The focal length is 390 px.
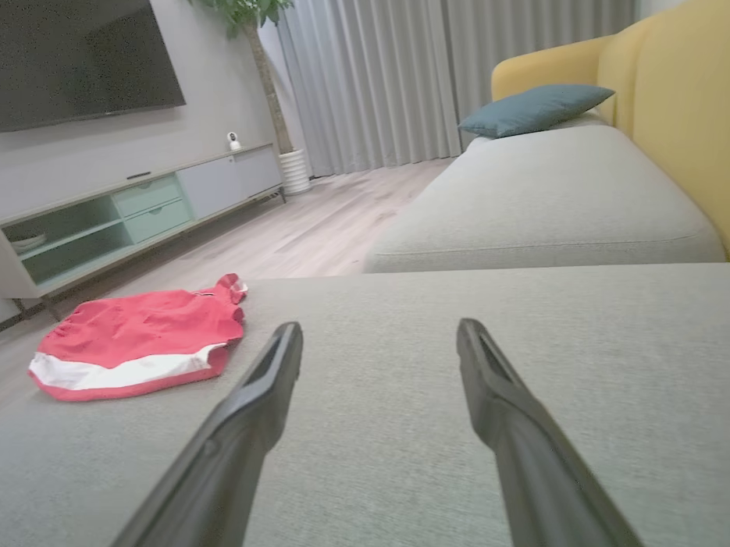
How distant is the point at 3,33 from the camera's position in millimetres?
1857

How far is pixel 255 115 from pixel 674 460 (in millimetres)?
3855

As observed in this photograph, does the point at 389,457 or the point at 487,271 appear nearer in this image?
the point at 389,457

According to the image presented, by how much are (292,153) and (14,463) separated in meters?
3.480

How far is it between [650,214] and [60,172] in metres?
2.655

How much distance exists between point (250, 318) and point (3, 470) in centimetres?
25.2

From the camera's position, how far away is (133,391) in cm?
35.2

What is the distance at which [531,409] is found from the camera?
0.242 feet

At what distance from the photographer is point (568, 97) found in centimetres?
152.4

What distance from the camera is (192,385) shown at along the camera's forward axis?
0.343 meters

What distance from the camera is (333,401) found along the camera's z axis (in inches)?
10.84

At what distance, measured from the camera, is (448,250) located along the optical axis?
0.634 metres

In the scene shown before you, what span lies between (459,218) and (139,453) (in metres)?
0.578

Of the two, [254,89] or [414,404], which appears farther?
[254,89]

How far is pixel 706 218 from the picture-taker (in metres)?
0.546

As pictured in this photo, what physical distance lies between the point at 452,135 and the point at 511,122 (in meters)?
2.289

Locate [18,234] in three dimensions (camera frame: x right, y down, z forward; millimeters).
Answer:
(-1566, -177, 1743)

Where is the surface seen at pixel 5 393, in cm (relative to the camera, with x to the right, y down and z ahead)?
(-122.7, 40.8, 126.8)

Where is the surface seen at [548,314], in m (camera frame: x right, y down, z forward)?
(0.150, 0.034, 0.309)

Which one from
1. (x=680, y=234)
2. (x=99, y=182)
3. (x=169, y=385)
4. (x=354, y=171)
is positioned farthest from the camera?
(x=354, y=171)

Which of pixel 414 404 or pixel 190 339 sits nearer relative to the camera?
pixel 414 404

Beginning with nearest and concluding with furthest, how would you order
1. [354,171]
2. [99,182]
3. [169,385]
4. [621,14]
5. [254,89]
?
[169,385] < [99,182] < [621,14] < [254,89] < [354,171]

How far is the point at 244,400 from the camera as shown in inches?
3.10
